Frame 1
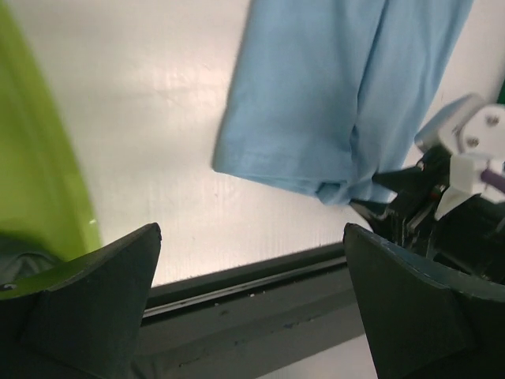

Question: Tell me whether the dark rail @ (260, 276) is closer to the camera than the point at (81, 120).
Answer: no

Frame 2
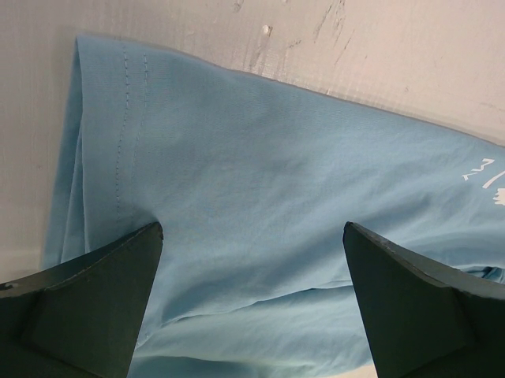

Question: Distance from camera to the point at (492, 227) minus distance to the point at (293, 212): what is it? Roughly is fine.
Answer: around 76 mm

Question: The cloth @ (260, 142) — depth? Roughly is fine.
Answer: around 144 mm

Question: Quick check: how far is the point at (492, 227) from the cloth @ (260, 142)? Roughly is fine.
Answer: around 221 mm

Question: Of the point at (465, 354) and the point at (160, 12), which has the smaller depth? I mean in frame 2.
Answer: the point at (465, 354)

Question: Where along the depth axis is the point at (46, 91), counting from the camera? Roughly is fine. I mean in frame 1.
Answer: around 197 mm

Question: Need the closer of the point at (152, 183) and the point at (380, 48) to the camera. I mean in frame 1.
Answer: the point at (152, 183)

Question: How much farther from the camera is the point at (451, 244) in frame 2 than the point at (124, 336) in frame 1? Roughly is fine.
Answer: 131 mm

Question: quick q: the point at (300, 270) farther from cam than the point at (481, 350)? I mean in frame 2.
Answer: yes

